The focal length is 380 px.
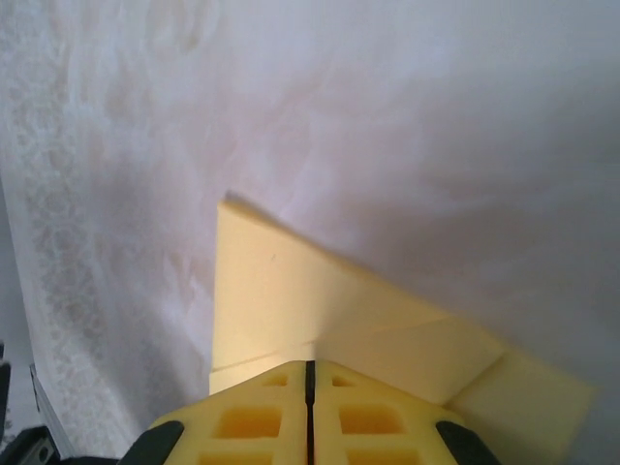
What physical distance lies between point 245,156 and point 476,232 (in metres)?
0.06

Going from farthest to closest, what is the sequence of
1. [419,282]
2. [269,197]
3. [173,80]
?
[173,80] → [269,197] → [419,282]

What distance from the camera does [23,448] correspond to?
172mm

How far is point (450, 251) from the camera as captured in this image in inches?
2.60

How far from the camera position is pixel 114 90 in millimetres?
161

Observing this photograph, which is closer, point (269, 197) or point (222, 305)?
point (269, 197)

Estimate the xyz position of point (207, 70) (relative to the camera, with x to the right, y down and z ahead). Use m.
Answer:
(-0.030, -0.048, 0.109)

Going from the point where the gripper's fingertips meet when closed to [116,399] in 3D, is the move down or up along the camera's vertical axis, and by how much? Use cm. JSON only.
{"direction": "down", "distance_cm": 7.0}

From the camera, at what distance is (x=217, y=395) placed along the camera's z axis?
0.07m

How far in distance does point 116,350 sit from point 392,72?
0.23 m

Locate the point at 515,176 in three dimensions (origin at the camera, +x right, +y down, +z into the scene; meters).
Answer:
(0.031, -0.009, 0.057)

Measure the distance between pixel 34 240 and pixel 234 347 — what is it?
1.130 ft

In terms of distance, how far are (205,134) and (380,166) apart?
64mm

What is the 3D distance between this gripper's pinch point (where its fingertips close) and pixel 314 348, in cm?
0.8

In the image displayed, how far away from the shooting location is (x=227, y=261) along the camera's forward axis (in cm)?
11.8

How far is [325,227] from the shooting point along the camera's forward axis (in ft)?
0.28

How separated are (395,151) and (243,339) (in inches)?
3.00

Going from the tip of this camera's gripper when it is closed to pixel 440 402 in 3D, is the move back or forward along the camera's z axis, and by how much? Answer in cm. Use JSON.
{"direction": "back", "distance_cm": 2.1}

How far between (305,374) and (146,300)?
119 mm

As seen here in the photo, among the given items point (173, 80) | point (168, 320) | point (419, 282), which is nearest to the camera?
point (419, 282)

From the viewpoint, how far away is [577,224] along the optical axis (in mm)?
52

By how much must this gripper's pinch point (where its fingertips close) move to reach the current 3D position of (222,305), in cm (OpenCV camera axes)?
(-2.9, -1.3, 3.1)

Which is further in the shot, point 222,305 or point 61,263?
point 61,263

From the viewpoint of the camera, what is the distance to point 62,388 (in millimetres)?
388

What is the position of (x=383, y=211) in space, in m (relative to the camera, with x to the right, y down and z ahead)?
(0.014, -0.005, 0.075)

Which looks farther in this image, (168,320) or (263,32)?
(168,320)

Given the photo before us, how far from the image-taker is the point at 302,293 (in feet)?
0.31
